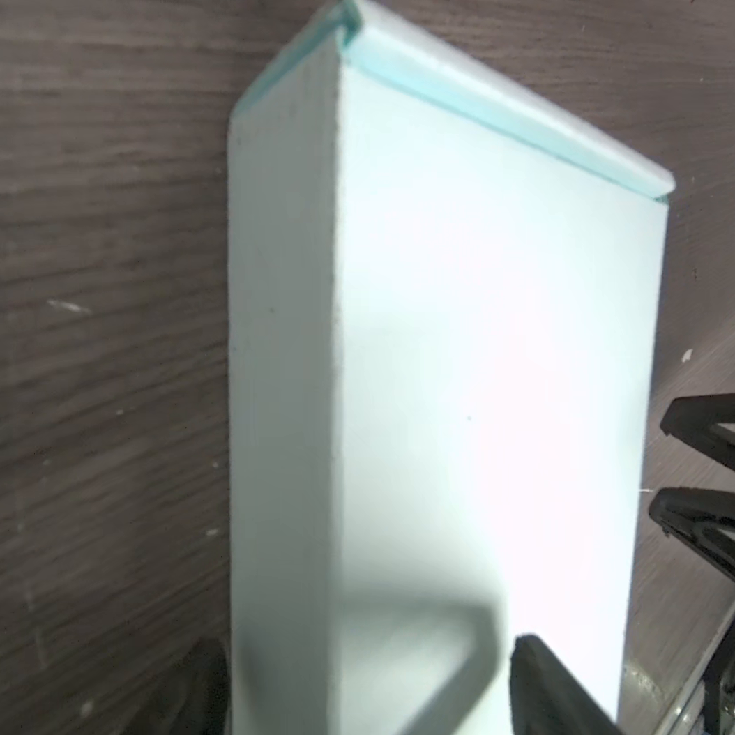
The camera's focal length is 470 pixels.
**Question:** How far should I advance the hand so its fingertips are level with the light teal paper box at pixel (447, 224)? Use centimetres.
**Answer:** About 2.0 centimetres, forward only.

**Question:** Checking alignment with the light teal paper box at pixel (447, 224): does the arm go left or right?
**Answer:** Hmm, right.

